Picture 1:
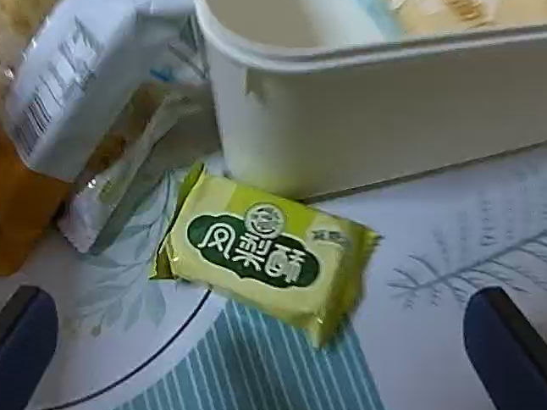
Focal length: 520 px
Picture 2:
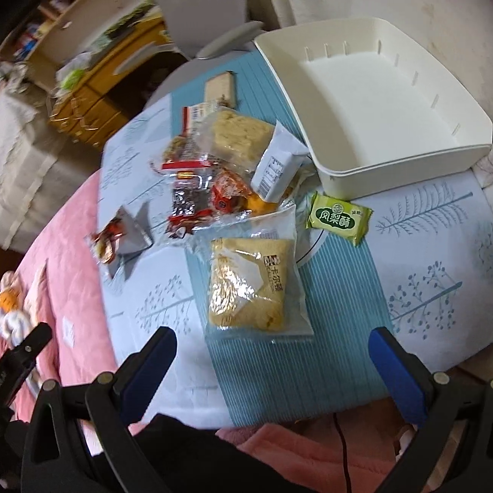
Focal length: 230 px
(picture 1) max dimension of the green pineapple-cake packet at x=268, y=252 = 0.071 m
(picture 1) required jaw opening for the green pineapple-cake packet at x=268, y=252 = 0.039 m
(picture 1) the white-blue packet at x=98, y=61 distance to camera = 0.151 m
